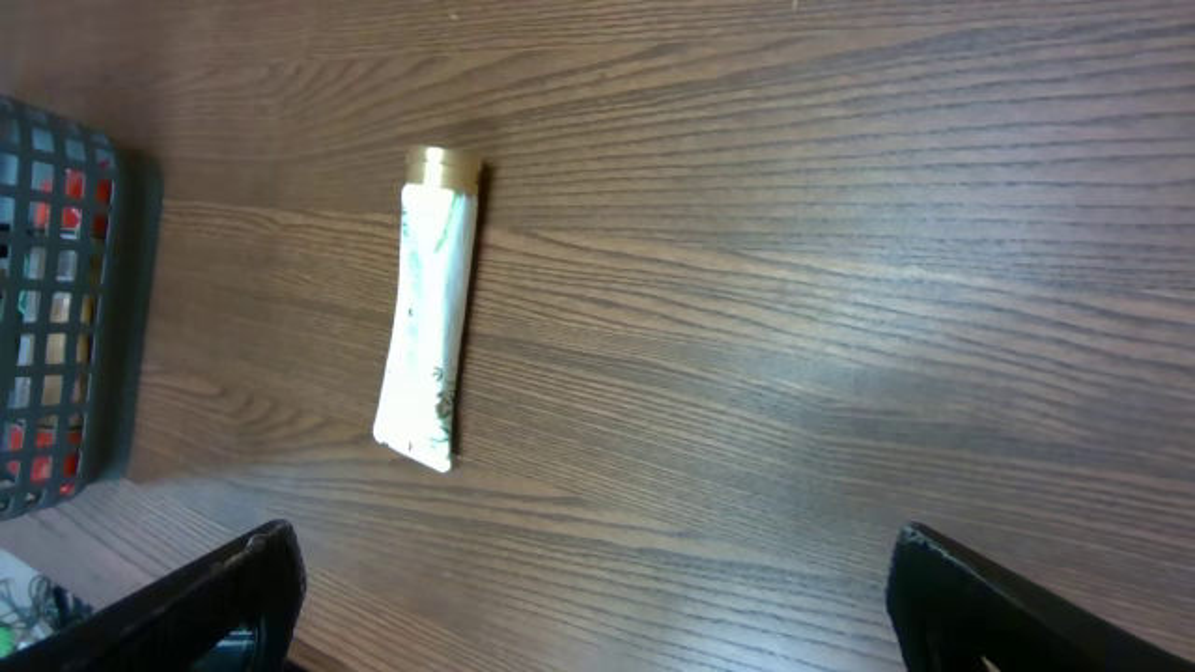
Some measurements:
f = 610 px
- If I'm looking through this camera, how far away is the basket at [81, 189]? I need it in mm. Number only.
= 521
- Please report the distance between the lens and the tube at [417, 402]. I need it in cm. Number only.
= 40.8
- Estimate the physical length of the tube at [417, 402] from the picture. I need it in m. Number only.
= 0.209
